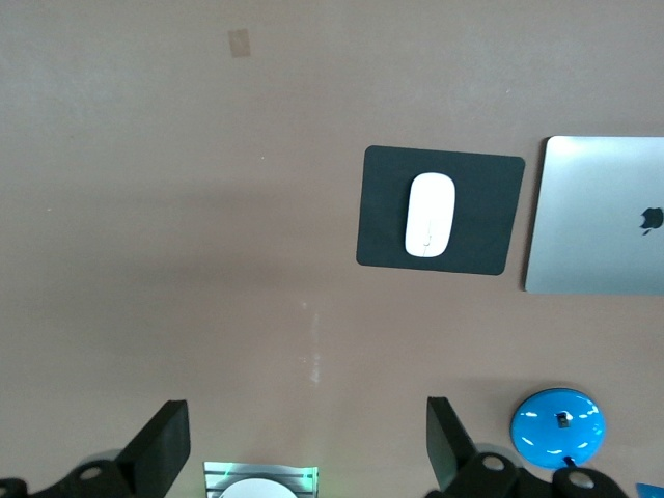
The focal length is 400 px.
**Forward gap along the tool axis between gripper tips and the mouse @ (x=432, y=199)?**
Looking down the gripper's axis, the fingertips are behind the mouse @ (x=432, y=199) by 36.9cm.

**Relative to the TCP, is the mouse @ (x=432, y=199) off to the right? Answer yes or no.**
Yes

